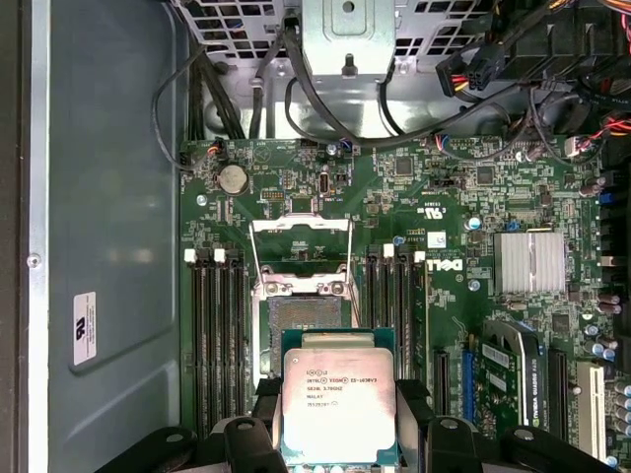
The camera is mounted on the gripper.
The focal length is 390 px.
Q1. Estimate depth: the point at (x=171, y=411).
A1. about 0.27 m

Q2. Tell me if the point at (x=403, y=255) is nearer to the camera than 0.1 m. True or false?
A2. false

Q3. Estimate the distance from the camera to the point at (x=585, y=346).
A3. about 0.27 m

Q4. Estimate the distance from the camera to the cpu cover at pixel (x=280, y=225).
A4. about 0.28 m

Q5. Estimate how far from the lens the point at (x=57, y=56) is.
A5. about 0.14 m

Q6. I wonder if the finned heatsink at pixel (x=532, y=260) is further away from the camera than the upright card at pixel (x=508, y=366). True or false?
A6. true

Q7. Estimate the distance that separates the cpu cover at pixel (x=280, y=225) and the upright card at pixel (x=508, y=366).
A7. about 0.17 m

